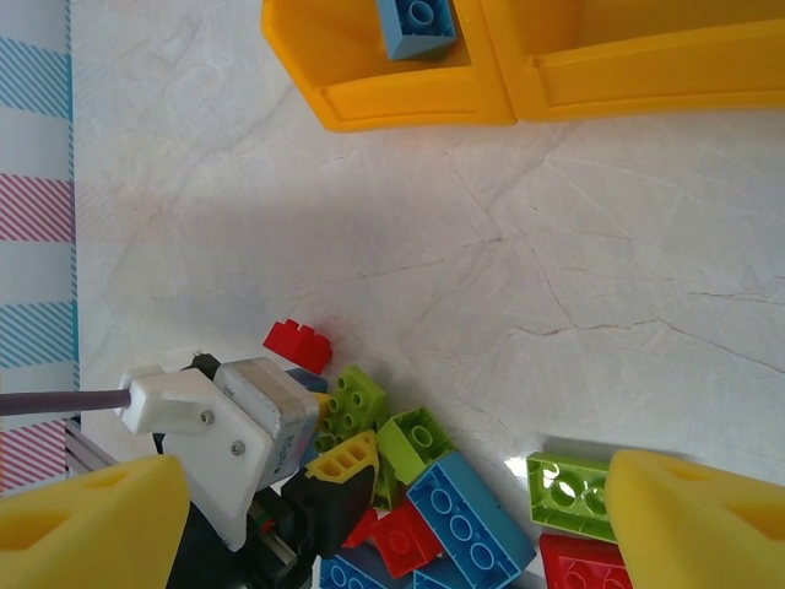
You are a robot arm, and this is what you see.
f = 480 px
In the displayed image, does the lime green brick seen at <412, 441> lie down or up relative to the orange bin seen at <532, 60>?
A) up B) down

B) down

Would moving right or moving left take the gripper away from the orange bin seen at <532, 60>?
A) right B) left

B) left

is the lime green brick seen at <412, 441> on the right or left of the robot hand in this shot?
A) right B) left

A) right

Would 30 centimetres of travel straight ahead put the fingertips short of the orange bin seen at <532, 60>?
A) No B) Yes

A) No

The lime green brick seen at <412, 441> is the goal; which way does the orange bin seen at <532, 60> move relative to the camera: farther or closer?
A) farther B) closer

A) farther

